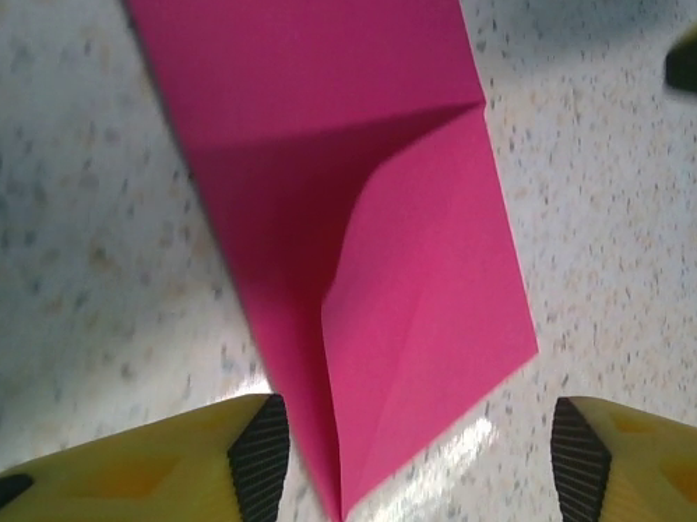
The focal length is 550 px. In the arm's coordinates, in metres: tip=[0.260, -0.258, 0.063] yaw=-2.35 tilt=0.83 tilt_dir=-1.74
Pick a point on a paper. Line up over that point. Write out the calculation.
Paper: pixel (295, 13)
Spot straight below the gripper: (275, 355)
Offset right in the image ≈ 0.005 m
Offset up in the image ≈ 0.084 m
Image right, in the arm's axes = (cos(yaw), sin(yaw)) = (cos(-2.35), sin(-2.35)) = (-0.703, -0.711)
Image up, in the arm's axes = (-sin(yaw), cos(yaw)) = (0.711, -0.703)
Move = offset right * image right + offset up * image up = 0.005 * (-0.703, -0.711) + 0.084 * (0.711, -0.703) = (0.056, -0.063) m
New position = tip + move = (0.260, -0.258) + (0.056, -0.063) = (0.316, -0.321) m
Length of the move = sqrt(0.056^2 + (-0.063)^2) = 0.084 m
Lined up already (within 0.02 m)? 0.084 >= 0.02, so no
